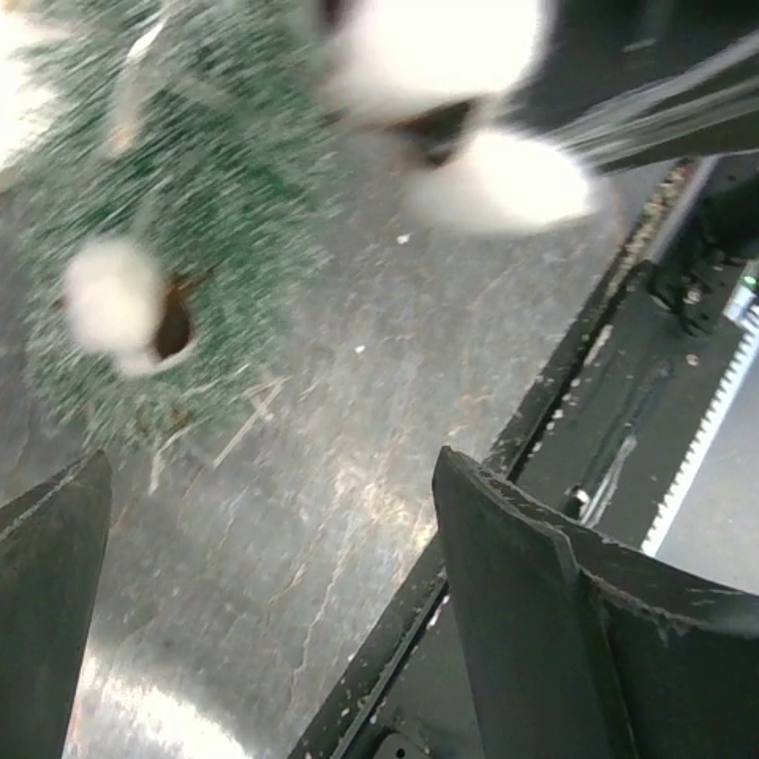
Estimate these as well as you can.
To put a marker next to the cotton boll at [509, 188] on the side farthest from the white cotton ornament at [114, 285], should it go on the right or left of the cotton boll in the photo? right
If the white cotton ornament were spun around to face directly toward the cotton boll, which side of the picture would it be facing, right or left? right
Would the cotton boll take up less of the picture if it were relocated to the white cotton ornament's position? yes
